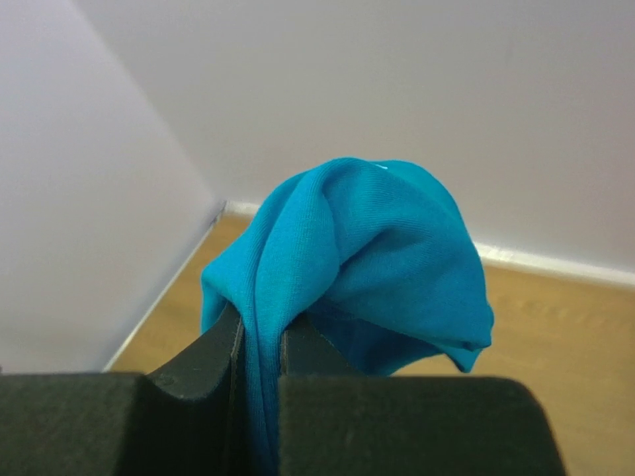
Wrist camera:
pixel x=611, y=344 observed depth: 56.3 cm
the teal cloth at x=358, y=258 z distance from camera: 12.9 cm
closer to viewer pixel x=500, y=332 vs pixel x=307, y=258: pixel x=307, y=258
